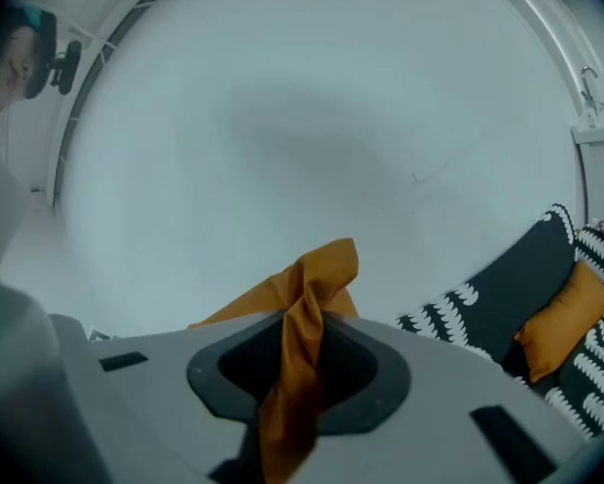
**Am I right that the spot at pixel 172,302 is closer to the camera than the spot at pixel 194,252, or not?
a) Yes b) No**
b

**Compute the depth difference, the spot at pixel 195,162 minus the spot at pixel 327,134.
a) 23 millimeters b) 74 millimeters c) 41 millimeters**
b

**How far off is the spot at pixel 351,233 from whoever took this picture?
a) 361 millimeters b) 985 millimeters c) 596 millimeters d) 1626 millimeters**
a

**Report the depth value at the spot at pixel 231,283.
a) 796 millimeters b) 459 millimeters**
b

